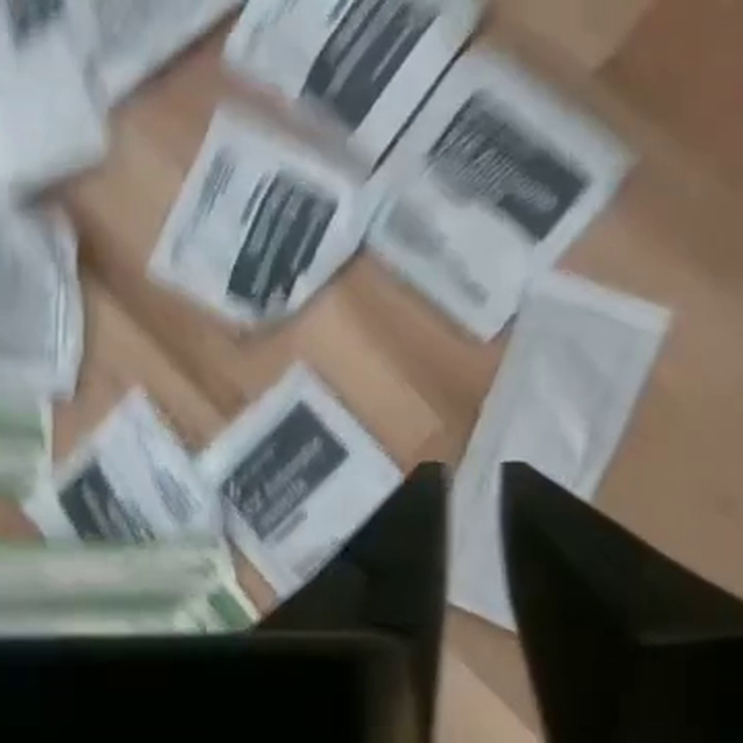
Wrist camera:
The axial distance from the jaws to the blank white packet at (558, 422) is 6 cm.
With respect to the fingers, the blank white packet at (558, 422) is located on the right.
